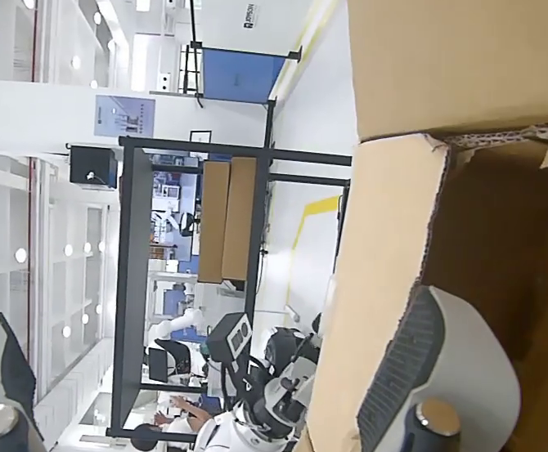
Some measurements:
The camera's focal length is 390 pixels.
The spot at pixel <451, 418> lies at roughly 3 inches from the camera.
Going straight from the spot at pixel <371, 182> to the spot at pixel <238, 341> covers 11 inches.
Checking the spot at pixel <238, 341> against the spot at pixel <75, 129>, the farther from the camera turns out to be the spot at pixel <75, 129>.
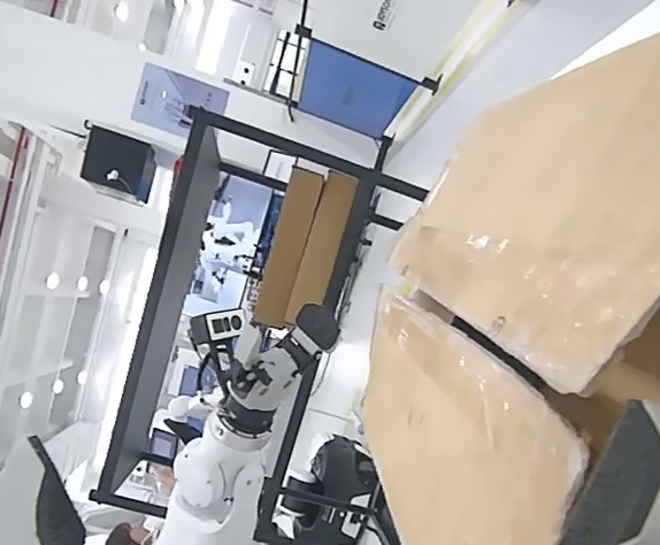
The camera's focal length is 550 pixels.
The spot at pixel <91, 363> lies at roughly 242 inches from the camera.
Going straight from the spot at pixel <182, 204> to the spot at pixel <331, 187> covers 11 inches.
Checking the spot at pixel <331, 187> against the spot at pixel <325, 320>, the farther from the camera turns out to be the spot at pixel <331, 187>.
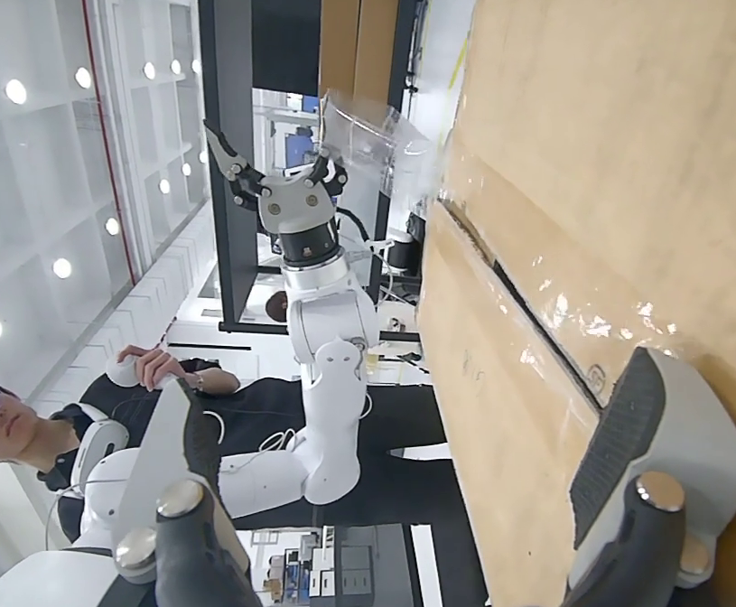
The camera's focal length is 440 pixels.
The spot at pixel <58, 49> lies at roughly 175 inches from the camera.
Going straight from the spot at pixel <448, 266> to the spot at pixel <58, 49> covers 222 inches.
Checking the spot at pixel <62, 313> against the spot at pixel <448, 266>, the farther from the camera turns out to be the spot at pixel <62, 313>.
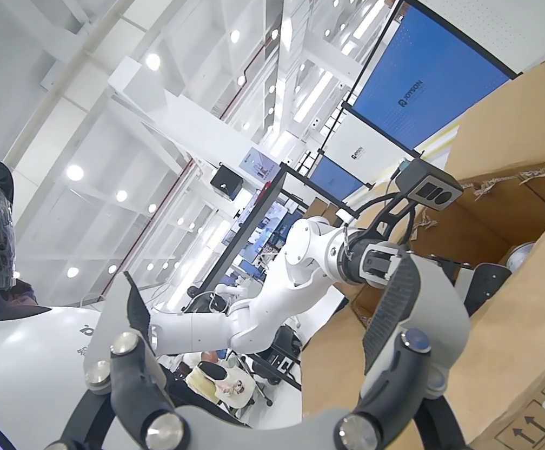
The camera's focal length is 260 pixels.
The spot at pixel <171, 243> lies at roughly 242 inches from the camera.
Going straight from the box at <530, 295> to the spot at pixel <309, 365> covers 11 inches.
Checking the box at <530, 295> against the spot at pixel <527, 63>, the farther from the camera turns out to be the spot at pixel <527, 63>.
